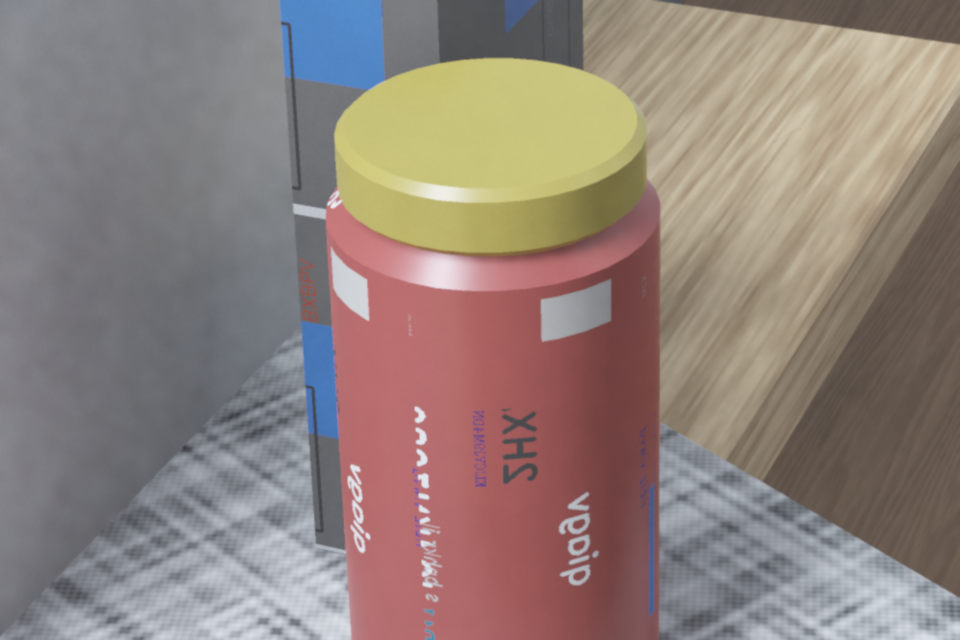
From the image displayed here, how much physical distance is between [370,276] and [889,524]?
5.481ft

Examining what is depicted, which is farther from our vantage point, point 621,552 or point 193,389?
point 193,389

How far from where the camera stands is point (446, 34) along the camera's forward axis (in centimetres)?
64.0

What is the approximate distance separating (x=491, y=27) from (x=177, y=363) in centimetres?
13.9

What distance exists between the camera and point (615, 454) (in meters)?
0.613

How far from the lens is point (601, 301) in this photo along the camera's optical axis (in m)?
0.592

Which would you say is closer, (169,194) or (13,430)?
(13,430)

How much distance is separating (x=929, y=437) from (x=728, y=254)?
151.3 centimetres

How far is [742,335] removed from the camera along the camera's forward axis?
80.4cm

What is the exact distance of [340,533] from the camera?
714mm

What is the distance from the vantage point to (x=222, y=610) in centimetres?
69.9

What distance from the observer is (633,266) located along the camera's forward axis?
1.956ft

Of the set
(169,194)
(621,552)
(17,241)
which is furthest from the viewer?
(169,194)

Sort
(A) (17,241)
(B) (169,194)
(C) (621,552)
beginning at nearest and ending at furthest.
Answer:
(C) (621,552) → (A) (17,241) → (B) (169,194)

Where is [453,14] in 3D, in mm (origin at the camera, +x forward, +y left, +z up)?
(641, 6, 66)

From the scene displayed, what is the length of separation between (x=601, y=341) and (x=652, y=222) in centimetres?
2.7

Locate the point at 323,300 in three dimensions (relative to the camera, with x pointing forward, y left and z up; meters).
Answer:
(0.682, 0.036, 0.004)

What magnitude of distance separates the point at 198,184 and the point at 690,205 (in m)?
0.182

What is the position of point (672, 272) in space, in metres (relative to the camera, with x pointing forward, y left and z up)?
(0.835, -0.054, 0.013)

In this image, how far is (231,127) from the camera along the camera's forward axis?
75.4cm

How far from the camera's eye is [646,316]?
0.607 m

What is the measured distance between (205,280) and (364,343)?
0.161m
